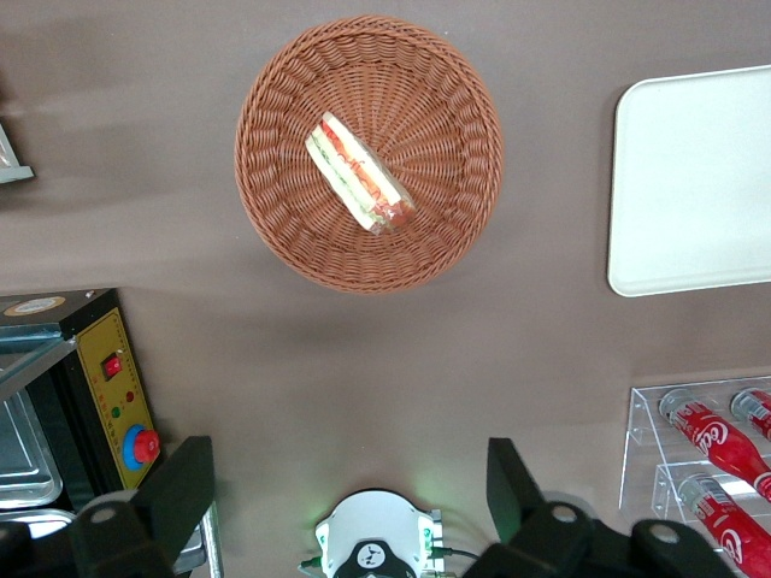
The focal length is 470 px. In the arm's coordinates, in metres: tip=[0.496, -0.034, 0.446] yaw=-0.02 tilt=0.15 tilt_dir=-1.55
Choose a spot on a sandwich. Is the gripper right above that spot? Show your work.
Sandwich: at (360, 175)
Spot straight below the gripper: (373, 225)
Gap right in the image ≈ -0.009 m
Gap up in the image ≈ 0.069 m
Image right, in the arm's axes = (cos(yaw), sin(yaw)) = (cos(-0.02), sin(-0.02)) = (1.000, -0.020)
Image up, in the arm's axes = (-sin(yaw), cos(yaw)) = (0.020, 1.000)
Move = gap right × image right + gap up × image up = -0.009 × (1.000, -0.020) + 0.069 × (0.020, 1.000) = (-0.008, 0.069) m
Target = tip + move = (0.496, -0.034) + (-0.008, 0.069) = (0.488, 0.035) m
Distance to move = √((-0.008)² + 0.069²) = 0.069 m
Lined up (within 0.02 m)? 0.069 ≥ 0.02, so no
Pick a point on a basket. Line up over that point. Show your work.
Basket: at (276, 229)
Spot straight below the gripper: (373, 225)
Gap right in the image ≈ -0.111 m
Gap up in the image ≈ 0.006 m
Image right, in the arm's axes = (cos(yaw), sin(yaw)) = (cos(-0.02), sin(-0.02)) = (1.000, -0.020)
Image up, in the arm's axes = (-sin(yaw), cos(yaw)) = (0.020, 1.000)
Move = gap right × image right + gap up × image up = -0.111 × (1.000, -0.020) + 0.006 × (0.020, 1.000) = (-0.111, 0.008) m
Target = tip + move = (0.496, -0.034) + (-0.111, 0.008) = (0.385, -0.026) m
Distance to move = √((-0.111)² + 0.008²) = 0.111 m
Lined up before moving (within 0.02 m)? 0.111 ≥ 0.02, so no
